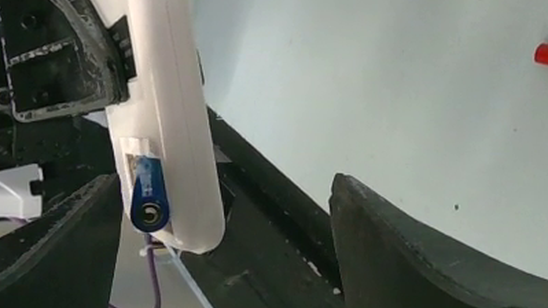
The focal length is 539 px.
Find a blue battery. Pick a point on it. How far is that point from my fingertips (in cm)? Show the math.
Where the fingertips would meet: pixel (225, 183), depth ≈ 14.9 cm
Blue battery: pixel (147, 202), depth ≈ 14.2 cm
Forward = object depth - fingertip depth = 14.2 - 14.9 = -0.7 cm
Right of the fingertips ≈ -2.1 cm
Down from the fingertips ≈ 0.4 cm
Straight-line distance = sqrt(forward^2 + right^2 + down^2) = sqrt((-0.7)^2 + (-2.1)^2 + 0.4^2) = 2.2 cm
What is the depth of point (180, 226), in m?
0.145
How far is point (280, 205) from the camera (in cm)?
44.4
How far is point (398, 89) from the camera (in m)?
0.339
